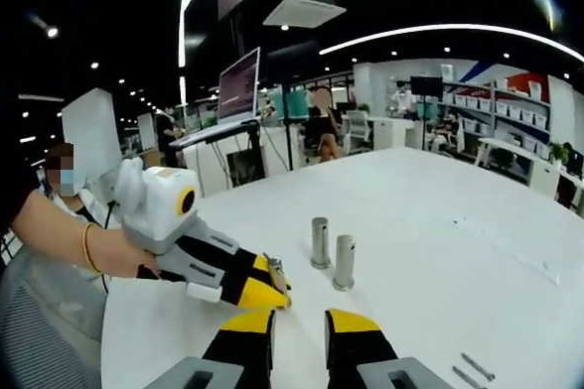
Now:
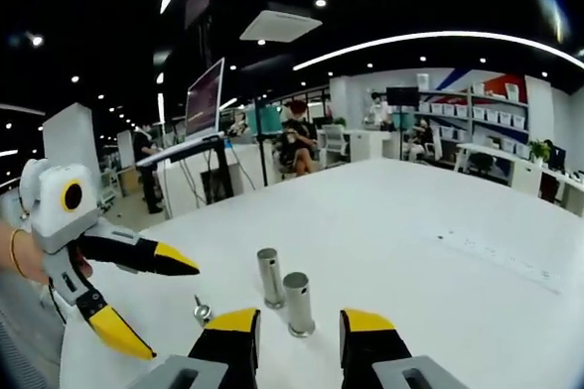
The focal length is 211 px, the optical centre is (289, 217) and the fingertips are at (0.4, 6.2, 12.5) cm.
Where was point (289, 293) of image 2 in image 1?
[339, 250]
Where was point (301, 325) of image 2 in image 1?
[344, 280]
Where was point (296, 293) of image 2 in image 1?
[346, 250]
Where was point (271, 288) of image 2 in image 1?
[319, 250]
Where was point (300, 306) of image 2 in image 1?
[346, 262]
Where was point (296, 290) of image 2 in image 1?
[346, 246]
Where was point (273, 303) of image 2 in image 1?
[319, 263]
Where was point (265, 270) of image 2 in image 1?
[317, 234]
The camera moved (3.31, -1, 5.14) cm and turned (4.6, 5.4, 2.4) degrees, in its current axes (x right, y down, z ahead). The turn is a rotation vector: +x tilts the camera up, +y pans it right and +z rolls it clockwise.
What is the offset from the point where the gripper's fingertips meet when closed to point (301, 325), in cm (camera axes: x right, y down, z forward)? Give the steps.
In image 1: (344, 280)
Lens distortion: too large to triangulate
Estimated depth ≈ 16.6 cm
Right of the camera ≈ 1.0 cm
Down from the camera ≈ 9.5 cm
From the fingertips = (right, down, depth) - fingertips = (1.0, 9.5, 16.6) - (0.4, 6.2, 12.5) = (0.6, 3.3, 4.1) cm
Between the fingers? no
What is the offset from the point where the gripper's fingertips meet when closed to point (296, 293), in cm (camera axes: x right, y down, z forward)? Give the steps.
In image 1: (346, 250)
Lens distortion: too large to triangulate
Estimated depth ≈ 14.7 cm
Right of the camera ≈ 0.5 cm
Down from the camera ≈ 5.6 cm
From the fingertips = (right, down, depth) - fingertips = (0.5, 5.6, 14.7) - (0.4, 6.2, 12.5) = (0.1, -0.6, 2.2) cm
Between the fingers? no
